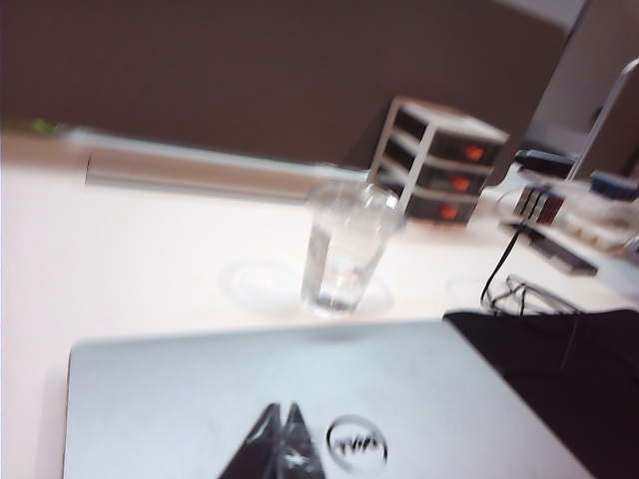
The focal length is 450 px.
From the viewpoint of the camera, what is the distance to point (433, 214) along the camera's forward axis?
726 millimetres

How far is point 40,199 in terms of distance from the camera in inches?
18.90

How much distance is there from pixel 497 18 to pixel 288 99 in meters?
0.379

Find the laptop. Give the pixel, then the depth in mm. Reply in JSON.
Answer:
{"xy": [201, 400], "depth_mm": 281}

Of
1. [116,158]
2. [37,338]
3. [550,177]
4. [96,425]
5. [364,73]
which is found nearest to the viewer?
[96,425]

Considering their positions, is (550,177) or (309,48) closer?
(309,48)

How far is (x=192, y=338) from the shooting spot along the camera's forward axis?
32.6 centimetres

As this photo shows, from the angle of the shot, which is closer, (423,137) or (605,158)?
(423,137)

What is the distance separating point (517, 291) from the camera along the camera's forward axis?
59.9cm

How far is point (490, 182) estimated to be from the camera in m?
0.955

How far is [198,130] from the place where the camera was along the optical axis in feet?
2.262

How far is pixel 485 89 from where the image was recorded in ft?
2.709

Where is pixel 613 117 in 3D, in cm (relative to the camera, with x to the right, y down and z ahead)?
(62.1, -26.9, 98.9)

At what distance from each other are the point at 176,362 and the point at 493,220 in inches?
27.39

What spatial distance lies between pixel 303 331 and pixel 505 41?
0.677m

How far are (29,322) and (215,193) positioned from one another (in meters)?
0.320

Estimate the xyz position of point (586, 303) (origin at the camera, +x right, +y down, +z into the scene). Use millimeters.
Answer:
(354, 87, 624)

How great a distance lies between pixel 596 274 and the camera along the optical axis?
734 millimetres
